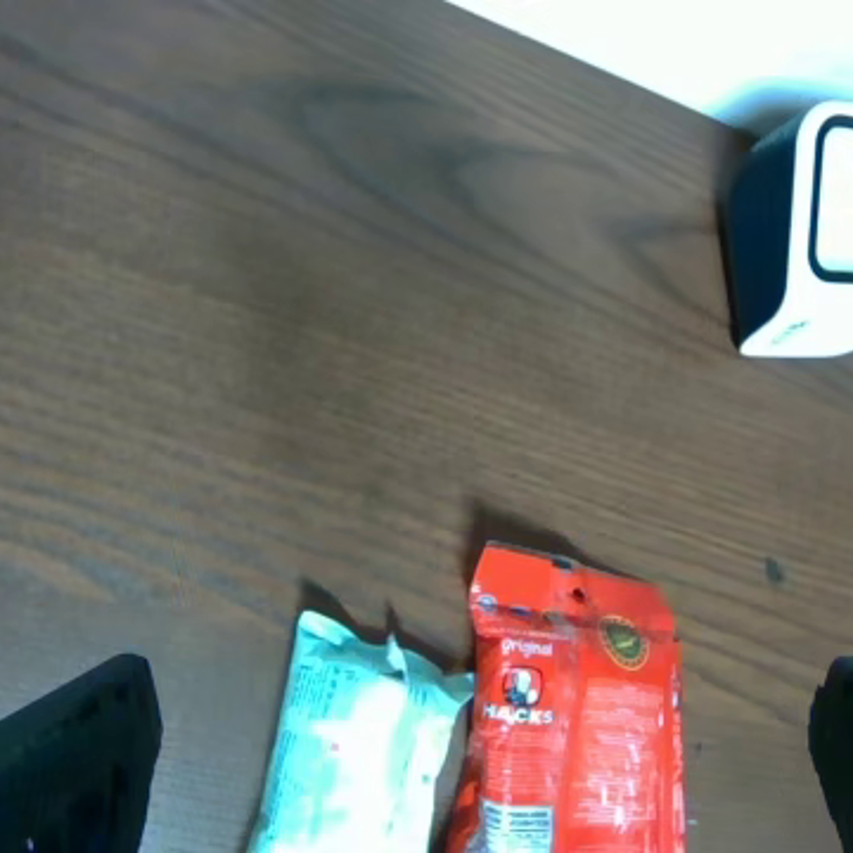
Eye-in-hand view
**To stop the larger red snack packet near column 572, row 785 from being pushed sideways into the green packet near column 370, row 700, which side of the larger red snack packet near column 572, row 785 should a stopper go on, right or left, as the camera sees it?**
left

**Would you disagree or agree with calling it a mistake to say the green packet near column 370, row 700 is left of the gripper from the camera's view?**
disagree

